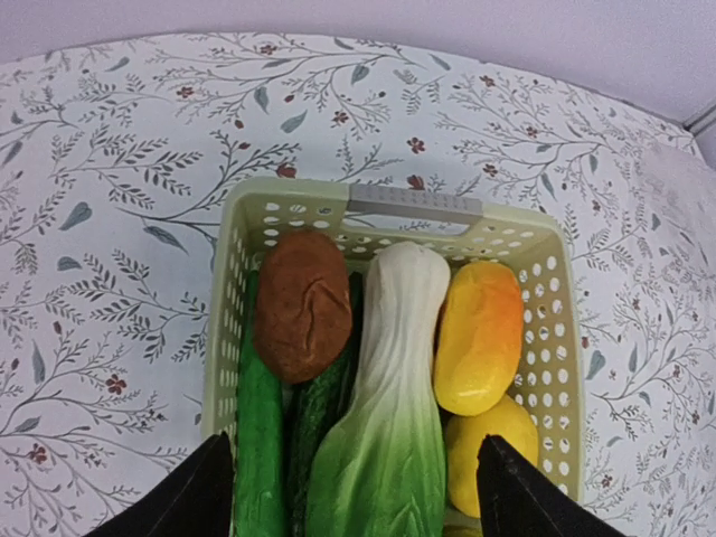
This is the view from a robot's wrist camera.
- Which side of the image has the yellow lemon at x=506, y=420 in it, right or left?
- right
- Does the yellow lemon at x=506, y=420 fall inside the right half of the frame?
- yes
